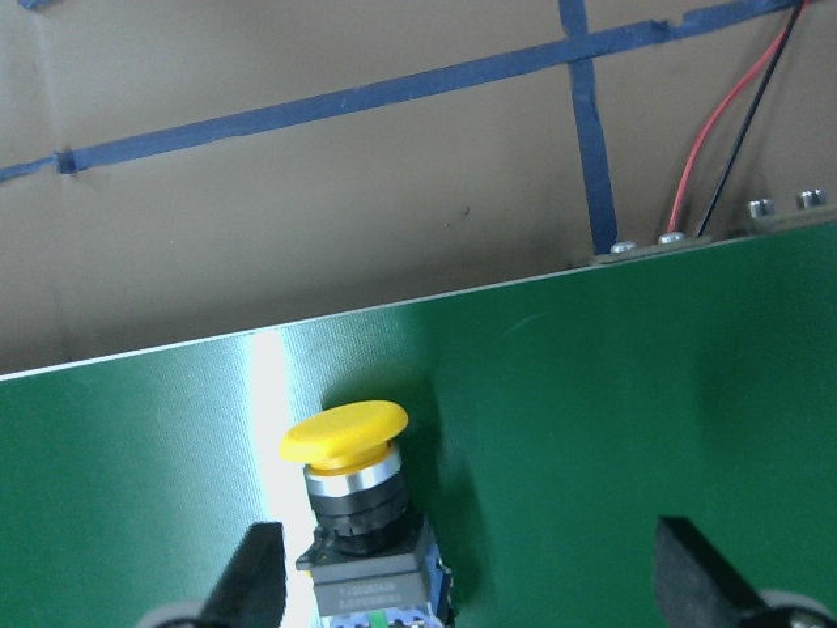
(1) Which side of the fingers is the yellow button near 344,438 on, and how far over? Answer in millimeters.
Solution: Estimate: 34 mm left.
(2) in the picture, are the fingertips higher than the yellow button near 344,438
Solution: No.
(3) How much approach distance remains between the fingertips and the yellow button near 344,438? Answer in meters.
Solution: 0.017 m from the fingertips.
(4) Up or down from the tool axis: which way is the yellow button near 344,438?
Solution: It's up.
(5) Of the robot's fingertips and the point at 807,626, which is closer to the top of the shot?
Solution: The robot's fingertips are nearer the top of the shot than the point at 807,626.
